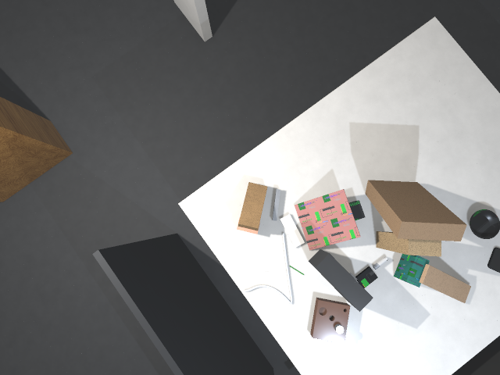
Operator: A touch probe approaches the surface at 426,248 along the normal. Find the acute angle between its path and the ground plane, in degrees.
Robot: 90°
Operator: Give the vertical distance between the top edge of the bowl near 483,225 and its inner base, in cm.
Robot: 2.0 cm
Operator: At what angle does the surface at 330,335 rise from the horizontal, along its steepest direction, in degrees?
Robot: 0°
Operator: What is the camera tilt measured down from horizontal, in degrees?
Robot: 85°
